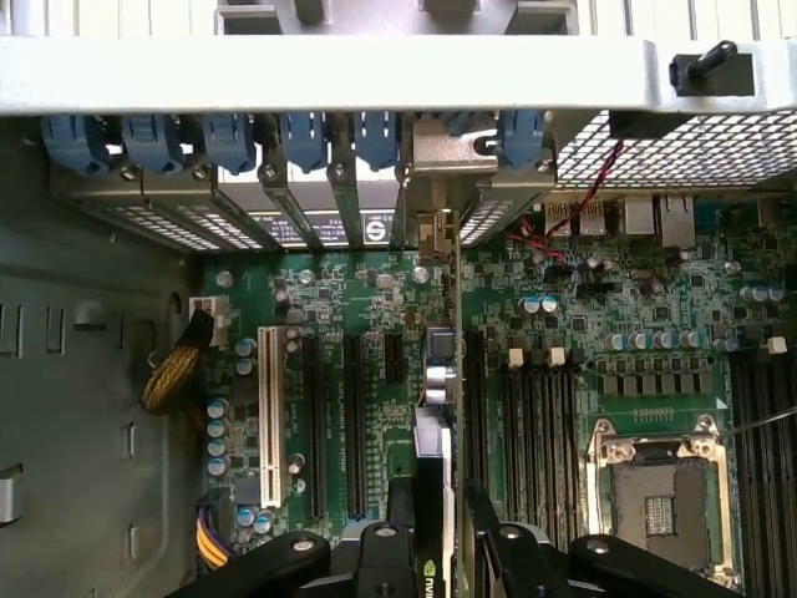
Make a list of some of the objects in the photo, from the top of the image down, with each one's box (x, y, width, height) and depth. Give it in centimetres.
1. blue plastic clip: [497, 110, 47, 58], 13.5 cm
2. blue plastic clip: [355, 111, 43, 61], 13.4 cm
3. blue plastic clip: [280, 112, 48, 61], 13.0 cm
4. blue plastic clip: [442, 112, 35, 25], 13.6 cm
5. blue plastic clip: [203, 113, 54, 61], 13.0 cm
6. blue plastic clip: [41, 115, 70, 61], 12.8 cm
7. blue plastic clip: [122, 115, 62, 59], 12.9 cm
8. green motherboard: [204, 230, 593, 357], 25.6 cm
9. white PCI slot: [257, 326, 31, 182], 23.7 cm
10. black RAM slot: [465, 331, 24, 156], 25.1 cm
11. black RAM slot: [384, 333, 21, 52], 24.8 cm
12. black RAM slot: [344, 336, 22, 180], 24.8 cm
13. black PCIe slot: [303, 336, 23, 184], 24.8 cm
14. black RAM slot: [731, 353, 66, 243], 25.7 cm
15. black PCIe slot: [502, 366, 19, 155], 25.3 cm

